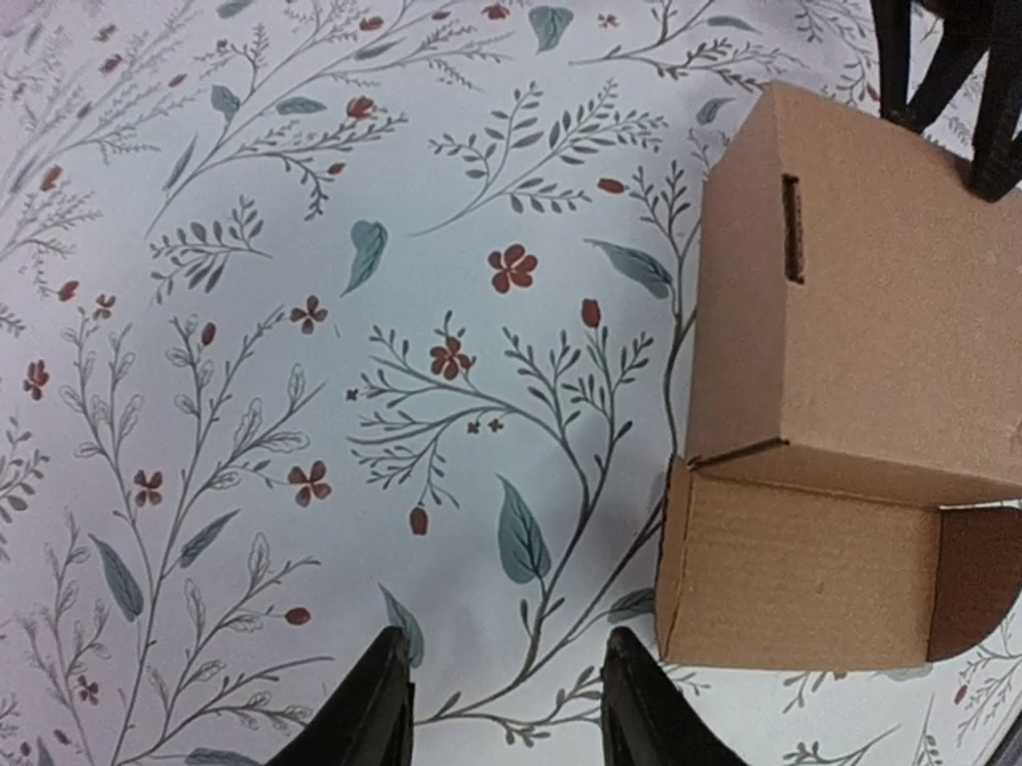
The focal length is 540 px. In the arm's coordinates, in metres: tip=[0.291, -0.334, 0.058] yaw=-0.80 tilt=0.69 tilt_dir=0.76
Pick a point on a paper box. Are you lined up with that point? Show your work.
Paper box: at (856, 374)
Spot straight below the gripper: (506, 605)
Gap right in the picture: about 0.077 m
Gap up in the picture: about 0.053 m
Picture right, in the arm's axes = (cos(yaw), sin(yaw)) = (cos(-0.80), sin(-0.80)) = (0.697, -0.717)
Picture up, in the arm's axes = (-sin(yaw), cos(yaw)) = (0.717, 0.697)
Move = gap right * picture right + gap up * picture up = 0.077 * (0.697, -0.717) + 0.053 * (0.717, 0.697) = (0.092, -0.018) m
Target = tip + move = (0.291, -0.334) + (0.092, -0.018) = (0.383, -0.352) m
Length of the move = sqrt(0.092^2 + (-0.018)^2) = 0.094 m
Lined up (within 0.02 m)? 0.094 >= 0.02, so no
